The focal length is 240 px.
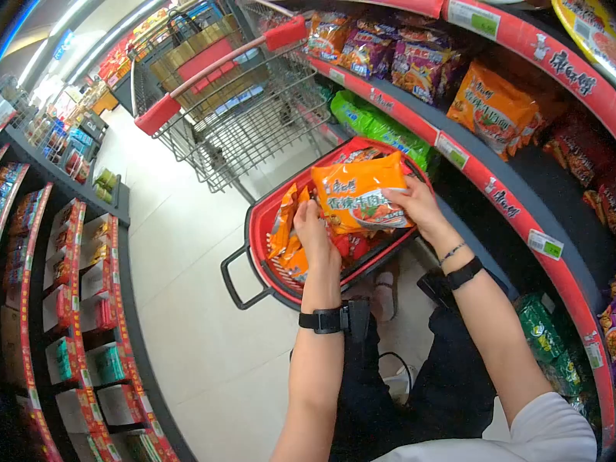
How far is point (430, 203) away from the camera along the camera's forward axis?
0.33 meters

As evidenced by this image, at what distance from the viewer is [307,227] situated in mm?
366

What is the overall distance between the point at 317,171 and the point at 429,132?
0.26 metres

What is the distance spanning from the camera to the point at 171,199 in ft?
4.62

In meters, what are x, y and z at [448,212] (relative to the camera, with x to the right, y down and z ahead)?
(0.439, -0.058, 0.652)

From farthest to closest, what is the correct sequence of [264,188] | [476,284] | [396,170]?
[264,188]
[396,170]
[476,284]

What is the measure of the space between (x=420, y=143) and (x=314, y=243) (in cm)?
43.5

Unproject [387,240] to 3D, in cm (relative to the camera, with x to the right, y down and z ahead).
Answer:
(19.9, 2.3, 56.9)

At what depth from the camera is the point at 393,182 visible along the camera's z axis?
0.38 metres

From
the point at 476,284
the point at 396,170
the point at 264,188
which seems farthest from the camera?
the point at 264,188

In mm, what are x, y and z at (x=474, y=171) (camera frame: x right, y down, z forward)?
(323, -118, 369)

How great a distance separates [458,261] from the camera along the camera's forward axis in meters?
0.29

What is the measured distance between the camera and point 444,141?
0.41 m

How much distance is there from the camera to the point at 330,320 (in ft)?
1.05

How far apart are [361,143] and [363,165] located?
24.2cm

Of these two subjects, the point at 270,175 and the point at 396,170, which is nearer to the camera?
the point at 396,170

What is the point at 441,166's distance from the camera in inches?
25.39

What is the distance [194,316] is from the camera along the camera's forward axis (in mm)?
901

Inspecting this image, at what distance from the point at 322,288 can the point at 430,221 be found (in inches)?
7.49

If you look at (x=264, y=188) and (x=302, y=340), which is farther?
(x=264, y=188)

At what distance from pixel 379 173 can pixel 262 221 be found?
1.182ft

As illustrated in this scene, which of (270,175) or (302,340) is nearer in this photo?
(302,340)

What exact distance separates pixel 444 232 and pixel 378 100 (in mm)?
393
